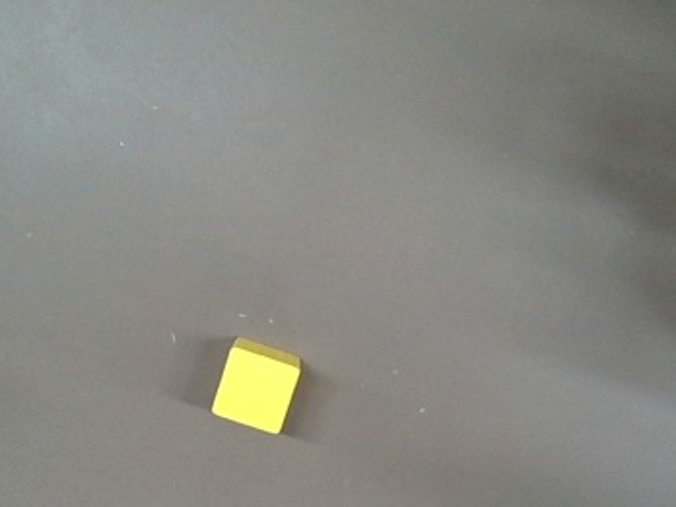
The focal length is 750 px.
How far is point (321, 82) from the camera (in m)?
0.528
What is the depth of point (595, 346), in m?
0.553
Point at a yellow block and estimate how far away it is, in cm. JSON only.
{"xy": [259, 373], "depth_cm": 51.1}
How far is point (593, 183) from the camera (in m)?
0.533
